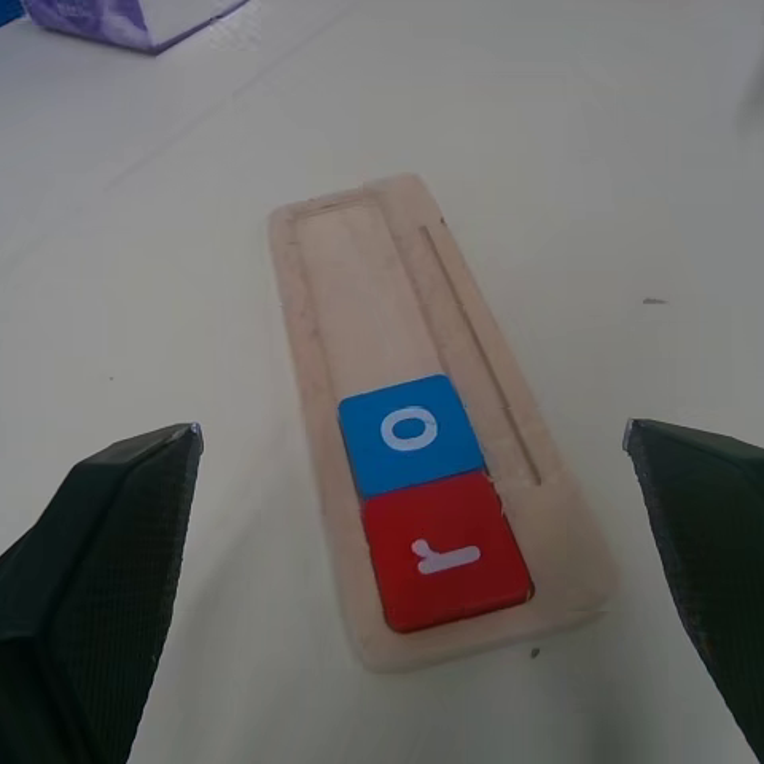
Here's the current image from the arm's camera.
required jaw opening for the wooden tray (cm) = 6.0
